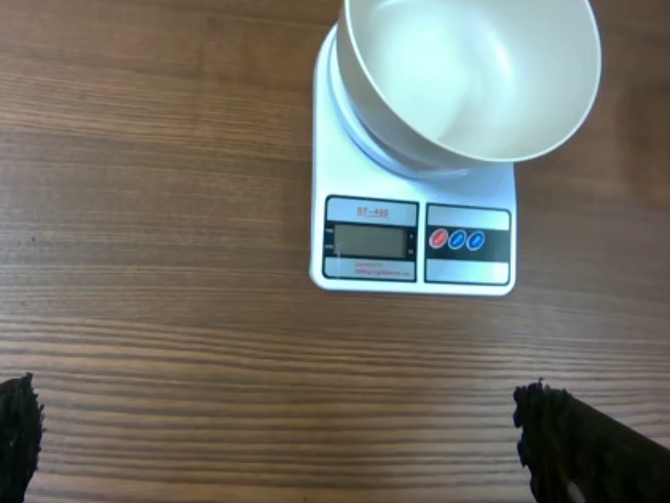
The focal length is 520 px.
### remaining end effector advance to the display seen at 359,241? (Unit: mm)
237 mm.

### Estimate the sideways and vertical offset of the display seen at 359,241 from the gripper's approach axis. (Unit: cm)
Right: 4.6 cm / down: 8.9 cm.

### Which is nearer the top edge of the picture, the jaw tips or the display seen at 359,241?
The display seen at 359,241.

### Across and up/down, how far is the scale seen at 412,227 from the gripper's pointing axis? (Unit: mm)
Right: 83 mm / down: 84 mm.

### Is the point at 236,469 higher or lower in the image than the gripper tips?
Lower.

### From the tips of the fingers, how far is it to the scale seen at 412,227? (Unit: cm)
27.6 cm.

